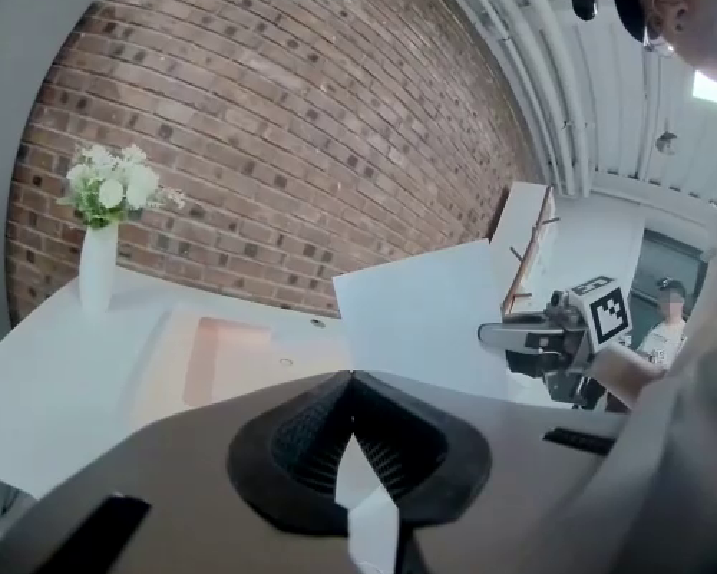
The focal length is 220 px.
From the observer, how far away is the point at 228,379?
36.4cm

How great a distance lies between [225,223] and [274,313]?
331 mm

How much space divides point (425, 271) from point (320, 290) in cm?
61.8

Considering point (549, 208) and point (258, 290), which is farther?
point (549, 208)

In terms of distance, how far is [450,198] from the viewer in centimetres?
104.0

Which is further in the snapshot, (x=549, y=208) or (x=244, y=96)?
(x=549, y=208)

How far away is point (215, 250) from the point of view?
1.909 feet

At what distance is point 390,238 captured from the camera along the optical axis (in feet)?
3.050

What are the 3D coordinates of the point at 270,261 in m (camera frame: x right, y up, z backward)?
(-0.297, 0.082, -0.692)

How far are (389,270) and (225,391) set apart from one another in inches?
13.92

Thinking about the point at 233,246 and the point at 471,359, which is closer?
the point at 471,359

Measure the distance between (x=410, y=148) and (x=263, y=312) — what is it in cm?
86.6

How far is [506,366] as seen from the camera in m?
0.270

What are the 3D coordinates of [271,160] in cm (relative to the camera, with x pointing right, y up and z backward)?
(-26.3, 38.2, -55.9)

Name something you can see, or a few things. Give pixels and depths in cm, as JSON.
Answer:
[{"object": "sheet", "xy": [435, 314], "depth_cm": 27.7}]

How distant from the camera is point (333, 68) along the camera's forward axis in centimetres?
50.8

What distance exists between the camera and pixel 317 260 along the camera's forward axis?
785 millimetres

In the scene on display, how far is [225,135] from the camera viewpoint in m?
0.462
